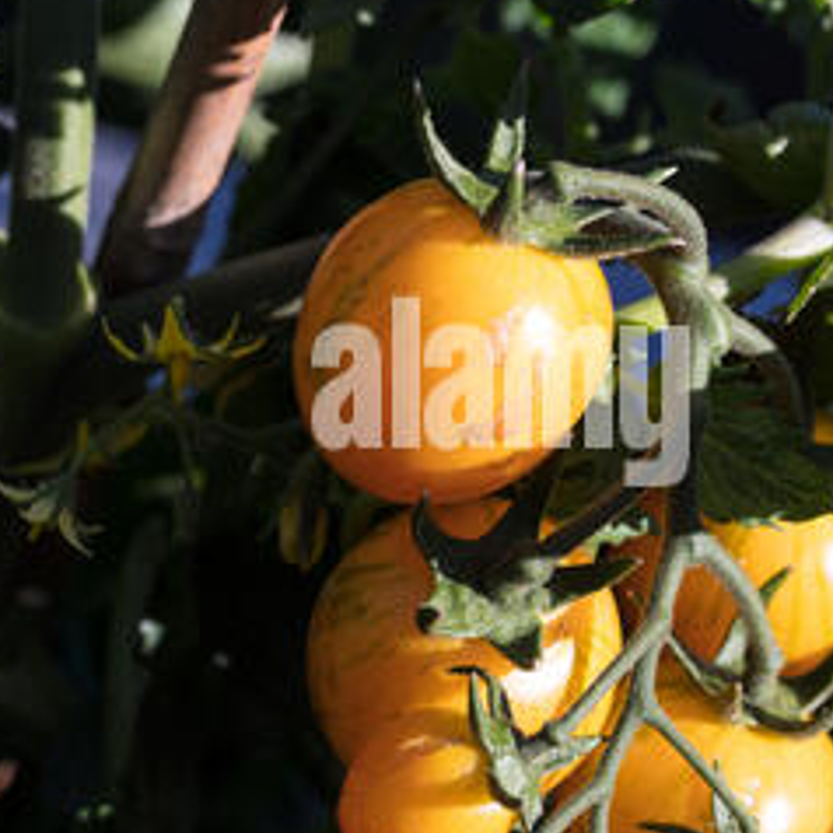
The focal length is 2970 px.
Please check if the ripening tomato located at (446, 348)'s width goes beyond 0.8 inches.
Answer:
Yes.
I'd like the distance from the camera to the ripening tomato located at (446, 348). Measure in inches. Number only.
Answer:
13.9
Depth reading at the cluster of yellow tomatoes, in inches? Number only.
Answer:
14.7
